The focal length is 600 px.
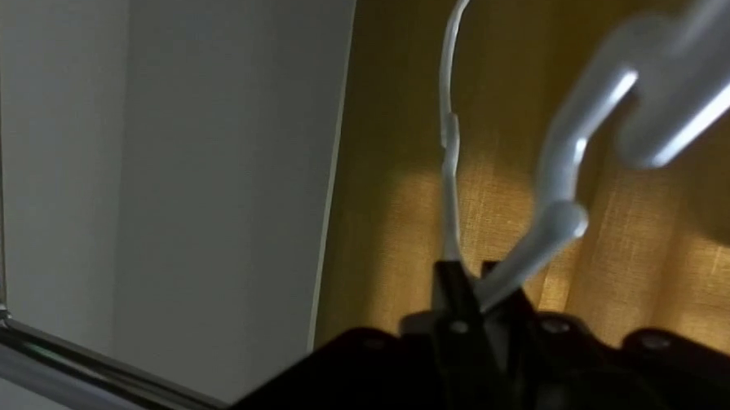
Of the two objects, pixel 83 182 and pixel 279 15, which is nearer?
pixel 279 15

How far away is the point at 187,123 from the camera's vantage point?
1571mm

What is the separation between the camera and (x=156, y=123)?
1.62m

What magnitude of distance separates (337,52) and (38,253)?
0.92 m

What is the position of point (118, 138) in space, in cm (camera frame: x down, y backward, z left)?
(-18.5, -166.2, 68.3)

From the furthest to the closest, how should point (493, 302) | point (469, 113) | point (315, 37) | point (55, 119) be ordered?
1. point (55, 119)
2. point (315, 37)
3. point (469, 113)
4. point (493, 302)

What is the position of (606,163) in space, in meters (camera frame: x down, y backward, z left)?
(-0.065, -0.956, -0.383)

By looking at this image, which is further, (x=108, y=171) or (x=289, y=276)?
(x=108, y=171)

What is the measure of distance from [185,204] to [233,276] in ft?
0.79

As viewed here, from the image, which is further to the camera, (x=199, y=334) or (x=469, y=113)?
(x=199, y=334)

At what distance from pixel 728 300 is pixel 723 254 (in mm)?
70

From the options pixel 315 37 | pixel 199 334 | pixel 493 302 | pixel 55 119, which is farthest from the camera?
pixel 199 334

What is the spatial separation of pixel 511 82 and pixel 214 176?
0.83m

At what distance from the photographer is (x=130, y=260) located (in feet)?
5.70

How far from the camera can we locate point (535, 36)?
1020 millimetres

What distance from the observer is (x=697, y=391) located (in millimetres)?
108

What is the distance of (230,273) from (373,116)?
2.108 ft

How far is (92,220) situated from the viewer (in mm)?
1651

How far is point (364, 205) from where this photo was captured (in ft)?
3.95

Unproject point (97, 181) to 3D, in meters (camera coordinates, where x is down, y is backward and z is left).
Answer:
(-0.064, -1.632, 0.731)

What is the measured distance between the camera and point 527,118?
3.378 ft

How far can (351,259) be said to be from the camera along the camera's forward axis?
1.24 meters

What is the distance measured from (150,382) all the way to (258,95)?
1256mm
